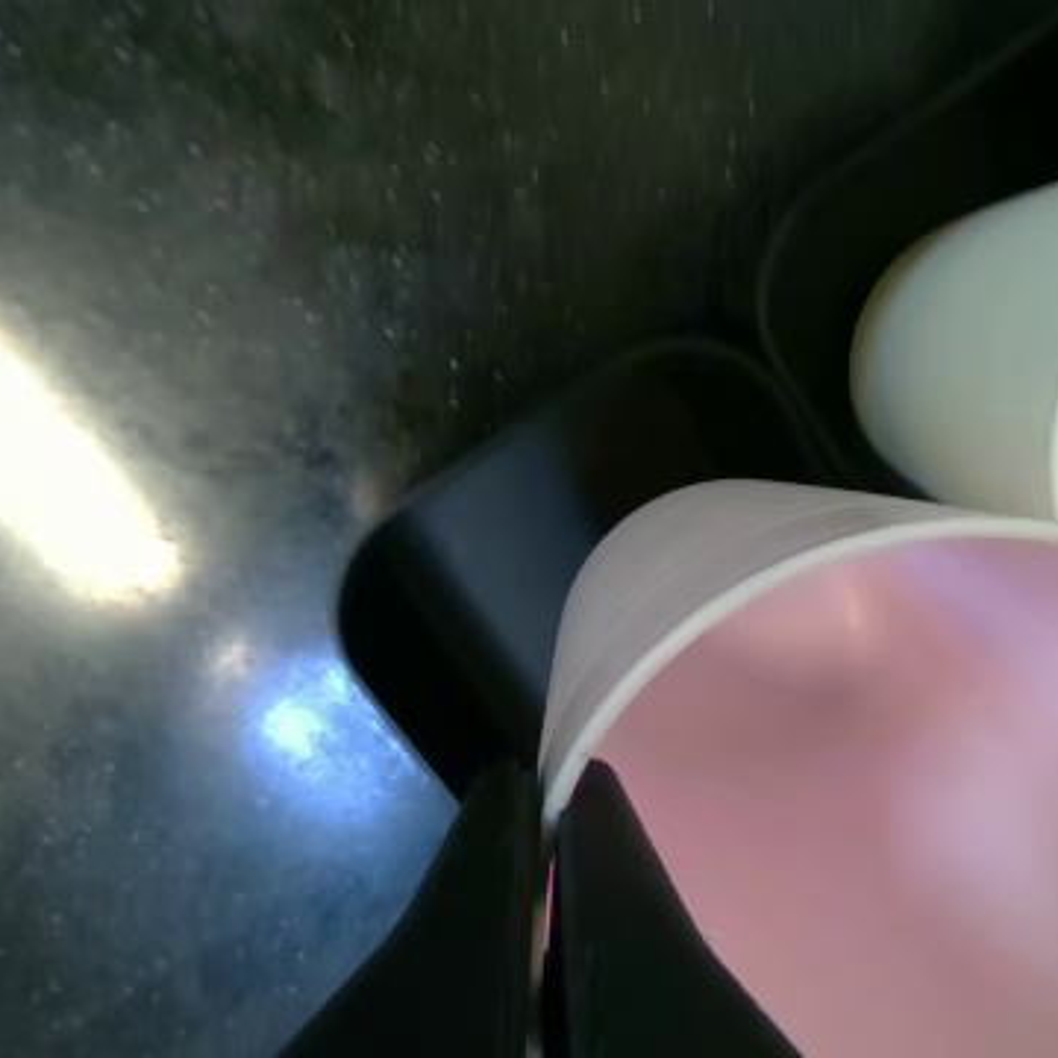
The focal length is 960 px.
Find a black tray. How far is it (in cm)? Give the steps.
Position in the image: (680, 421)
Opposite edges: (385, 712), (753, 361)
Size in the image = √((753 - 385)² + (712 - 361)²) = 509 px
Real size ≈ 11.0 cm
Distance = focal length × real size / size in the image = 960 × 11.0 / 509 = 20.7 cm
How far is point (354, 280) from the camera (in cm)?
18.7
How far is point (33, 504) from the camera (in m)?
0.190
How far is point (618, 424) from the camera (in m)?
0.202
